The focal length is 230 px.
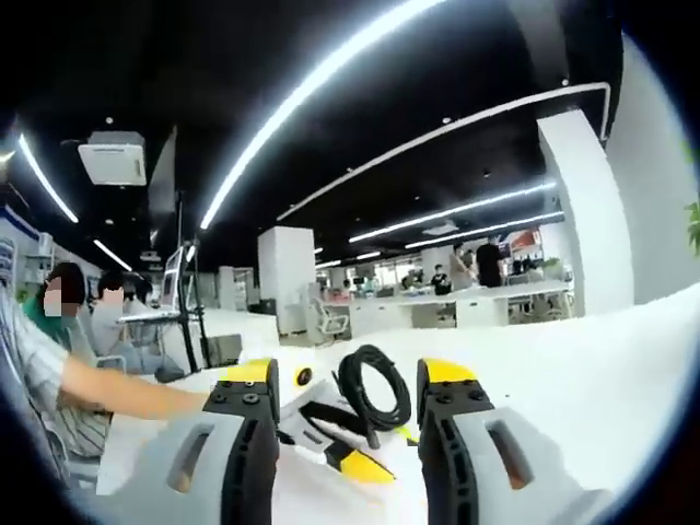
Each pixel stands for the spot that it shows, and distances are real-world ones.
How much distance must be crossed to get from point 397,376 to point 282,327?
4632mm

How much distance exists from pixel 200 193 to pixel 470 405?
4.30m

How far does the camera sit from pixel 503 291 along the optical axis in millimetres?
2091

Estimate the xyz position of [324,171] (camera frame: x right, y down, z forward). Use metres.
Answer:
(-0.356, -1.368, 3.286)

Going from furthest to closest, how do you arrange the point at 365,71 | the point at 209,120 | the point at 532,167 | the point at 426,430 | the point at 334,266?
1. the point at 334,266
2. the point at 532,167
3. the point at 209,120
4. the point at 365,71
5. the point at 426,430

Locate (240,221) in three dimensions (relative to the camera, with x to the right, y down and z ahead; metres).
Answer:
(-2.379, -0.893, 4.662)

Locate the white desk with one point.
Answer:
(591, 372)

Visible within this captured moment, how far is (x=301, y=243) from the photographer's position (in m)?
5.28

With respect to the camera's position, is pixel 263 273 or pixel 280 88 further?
pixel 263 273

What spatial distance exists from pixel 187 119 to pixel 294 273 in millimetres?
3782

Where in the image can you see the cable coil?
(372, 385)

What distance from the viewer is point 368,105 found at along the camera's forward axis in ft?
6.66

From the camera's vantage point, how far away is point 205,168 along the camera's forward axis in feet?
8.88

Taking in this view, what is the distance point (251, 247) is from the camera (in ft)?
17.54

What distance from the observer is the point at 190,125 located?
6.025 feet

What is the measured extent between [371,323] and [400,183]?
2340 mm

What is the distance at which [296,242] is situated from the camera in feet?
17.14

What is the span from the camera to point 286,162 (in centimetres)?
297.2

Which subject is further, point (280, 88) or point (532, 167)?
point (532, 167)
